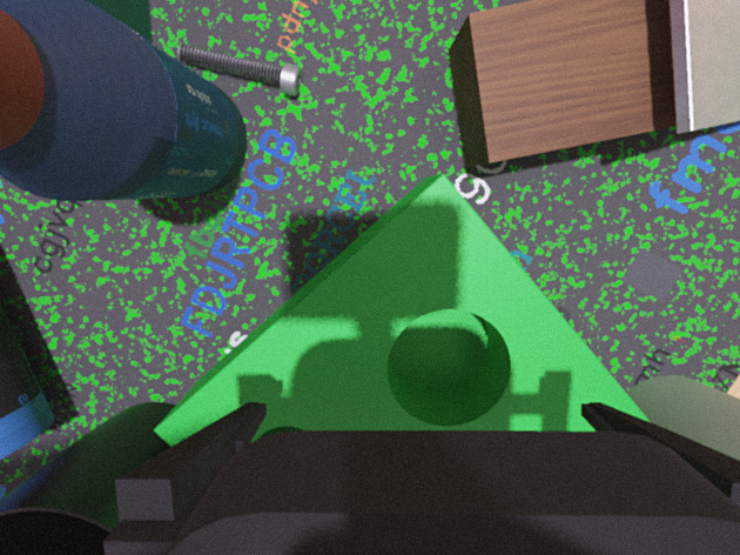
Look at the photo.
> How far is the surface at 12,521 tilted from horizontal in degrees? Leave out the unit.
88
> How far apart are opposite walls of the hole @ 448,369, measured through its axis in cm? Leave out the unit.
4.8
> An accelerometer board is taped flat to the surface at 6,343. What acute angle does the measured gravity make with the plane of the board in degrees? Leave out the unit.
14
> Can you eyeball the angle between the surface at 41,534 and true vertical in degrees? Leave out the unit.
3
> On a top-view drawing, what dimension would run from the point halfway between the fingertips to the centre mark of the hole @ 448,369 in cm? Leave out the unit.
1.5
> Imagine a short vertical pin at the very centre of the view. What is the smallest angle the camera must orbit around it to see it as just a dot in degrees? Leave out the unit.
12
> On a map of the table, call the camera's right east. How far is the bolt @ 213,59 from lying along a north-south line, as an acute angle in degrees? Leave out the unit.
76
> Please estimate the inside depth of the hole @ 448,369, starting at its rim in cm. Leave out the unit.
3.4
